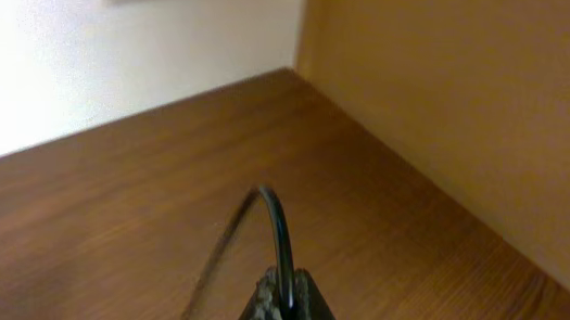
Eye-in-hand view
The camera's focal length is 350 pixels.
lens-to-point at [243, 278] distance (meters): 0.294
the point at [156, 199] camera distance (meters): 0.337
the point at [483, 165] z distance from camera (meters): 0.362
the point at [528, 88] depth from viewpoint (meters): 0.304
the point at [95, 34] depth (from camera) (meters): 0.331
